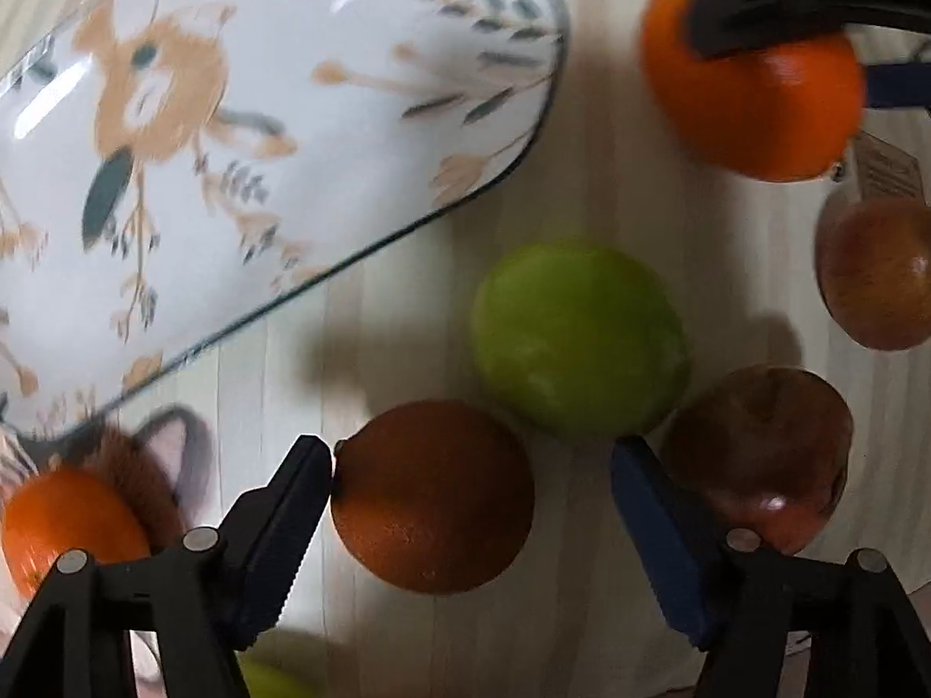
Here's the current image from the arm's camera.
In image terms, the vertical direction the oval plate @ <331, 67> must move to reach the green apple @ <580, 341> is down.
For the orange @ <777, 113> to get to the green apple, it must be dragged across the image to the left.
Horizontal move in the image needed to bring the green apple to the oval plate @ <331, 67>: left.
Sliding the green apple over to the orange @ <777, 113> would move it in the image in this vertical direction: up.
